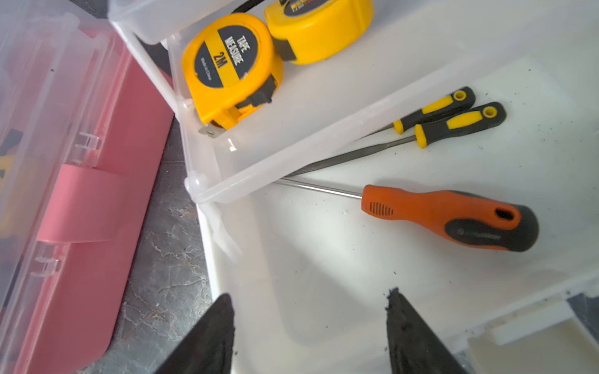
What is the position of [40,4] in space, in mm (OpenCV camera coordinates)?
(-171, -113, 169)

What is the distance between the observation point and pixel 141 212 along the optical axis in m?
0.253

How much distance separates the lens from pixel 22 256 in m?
0.176

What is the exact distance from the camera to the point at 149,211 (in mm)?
261

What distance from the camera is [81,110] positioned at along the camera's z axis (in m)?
0.186

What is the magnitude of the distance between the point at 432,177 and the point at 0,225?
28.6cm

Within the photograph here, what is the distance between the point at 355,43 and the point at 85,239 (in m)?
0.220

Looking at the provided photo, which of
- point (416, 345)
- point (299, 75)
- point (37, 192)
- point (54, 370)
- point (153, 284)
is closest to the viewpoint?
point (416, 345)

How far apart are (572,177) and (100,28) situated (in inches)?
14.02

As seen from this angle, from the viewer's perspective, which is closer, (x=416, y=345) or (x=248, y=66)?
(x=416, y=345)

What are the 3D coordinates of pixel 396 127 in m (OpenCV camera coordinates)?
(0.077, -0.045, 0.205)

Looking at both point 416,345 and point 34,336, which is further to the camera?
point 34,336

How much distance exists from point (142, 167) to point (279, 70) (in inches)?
6.71

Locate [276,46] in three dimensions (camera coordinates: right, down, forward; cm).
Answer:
(-1.2, -6.9, 13.4)

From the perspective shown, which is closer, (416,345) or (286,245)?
(416,345)

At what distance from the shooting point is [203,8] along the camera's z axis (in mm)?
137

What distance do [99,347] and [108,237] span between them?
0.093 metres

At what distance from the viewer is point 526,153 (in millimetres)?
188

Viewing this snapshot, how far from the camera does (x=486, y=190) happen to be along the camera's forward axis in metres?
0.191

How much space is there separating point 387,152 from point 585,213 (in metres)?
0.135

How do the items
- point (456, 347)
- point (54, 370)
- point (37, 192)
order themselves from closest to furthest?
point (456, 347) → point (37, 192) → point (54, 370)

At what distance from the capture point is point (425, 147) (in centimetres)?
20.5

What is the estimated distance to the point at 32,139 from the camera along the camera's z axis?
0.170 meters
